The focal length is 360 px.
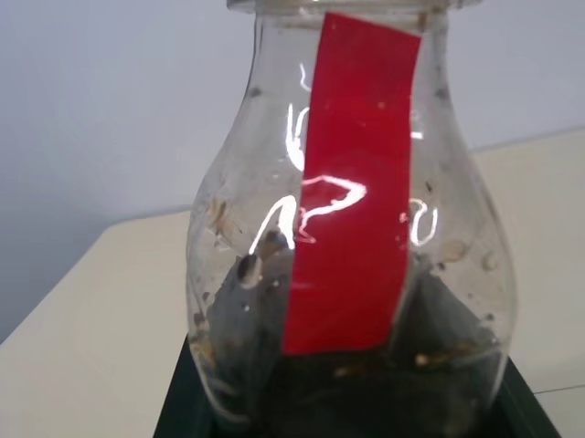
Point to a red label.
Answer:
[352, 229]

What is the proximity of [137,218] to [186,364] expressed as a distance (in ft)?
1.738

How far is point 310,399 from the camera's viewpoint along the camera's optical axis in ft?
0.265

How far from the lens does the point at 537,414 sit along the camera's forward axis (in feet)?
0.213

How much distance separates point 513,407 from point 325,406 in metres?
0.036

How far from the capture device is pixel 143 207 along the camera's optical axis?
0.545 metres

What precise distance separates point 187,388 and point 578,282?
0.986 ft

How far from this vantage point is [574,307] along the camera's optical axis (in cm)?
24.3

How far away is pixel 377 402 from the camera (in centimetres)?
7.6

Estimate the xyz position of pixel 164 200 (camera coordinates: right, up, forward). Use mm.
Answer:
(-193, 31, 541)

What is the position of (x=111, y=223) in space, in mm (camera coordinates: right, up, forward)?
(-280, -3, 554)

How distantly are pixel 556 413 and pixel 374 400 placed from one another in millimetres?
178

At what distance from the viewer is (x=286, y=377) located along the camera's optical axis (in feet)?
0.199

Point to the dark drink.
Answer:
(439,374)

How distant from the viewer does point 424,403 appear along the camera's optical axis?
69mm

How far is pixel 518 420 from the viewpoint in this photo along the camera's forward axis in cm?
6.4
